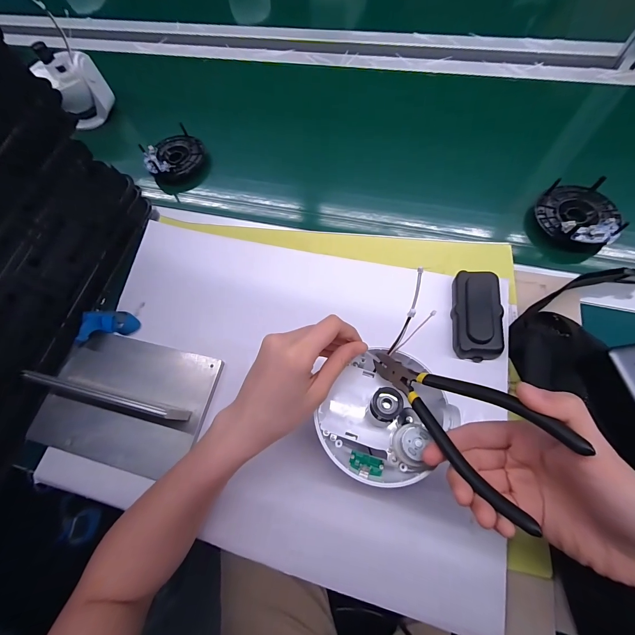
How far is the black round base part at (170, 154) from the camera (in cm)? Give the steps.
Edge pixels: (164, 138), (191, 189)
Real span ≈ 10.0 cm
Span in pixels = √((191 − 164)² + (189 − 138)²) = 58 px
Focal length ≈ 300 px
Depth = focal length × real span ÷ span in pixels = 300 × 10.0 ÷ 58 = 51.7 cm
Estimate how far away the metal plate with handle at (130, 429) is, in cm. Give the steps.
Edge pixels: (50, 387), (198, 436)
Real span ≈ 17.5 cm
Span in pixels = √((198 − 50)² + (436 − 387)²) = 156 px
Depth = focal length × real span ÷ span in pixels = 300 × 17.5 ÷ 156 = 33.7 cm
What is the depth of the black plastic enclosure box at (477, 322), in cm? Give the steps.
Edge pixels: (476, 271), (478, 362)
Real span ≈ 10.5 cm
Span in pixels = √((478 − 476)² + (362 − 271)²) = 91 px
Depth = focal length × real span ÷ span in pixels = 300 × 10.5 ÷ 91 = 34.6 cm
